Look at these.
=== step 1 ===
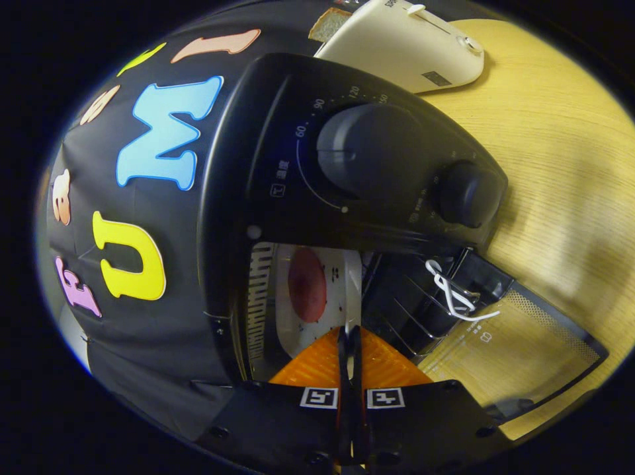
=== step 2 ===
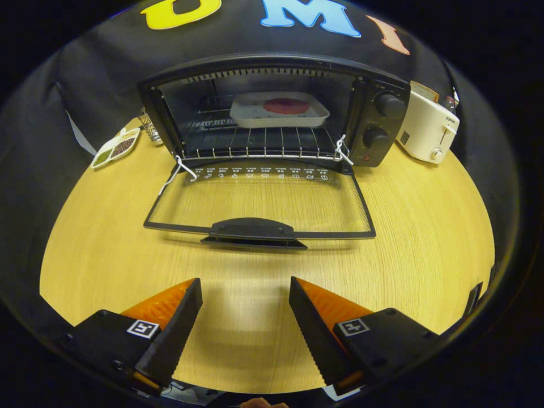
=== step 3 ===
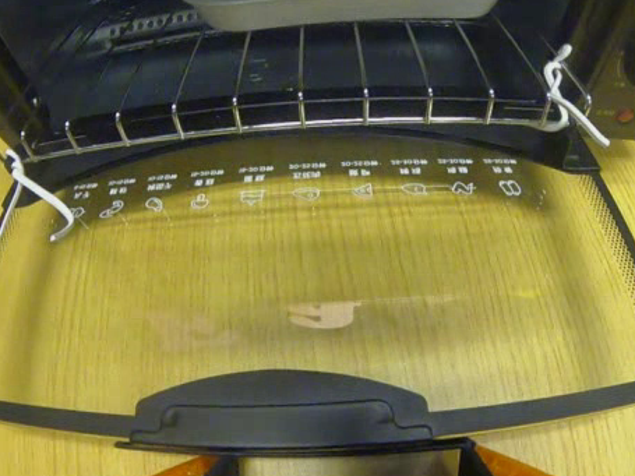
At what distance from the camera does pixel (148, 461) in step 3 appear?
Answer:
roughly 143mm
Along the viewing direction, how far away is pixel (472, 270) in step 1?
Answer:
roughly 117mm
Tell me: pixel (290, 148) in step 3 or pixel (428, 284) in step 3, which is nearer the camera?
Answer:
pixel (428, 284) in step 3
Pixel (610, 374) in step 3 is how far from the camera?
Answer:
roughly 149mm
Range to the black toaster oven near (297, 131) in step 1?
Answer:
roughly 65mm
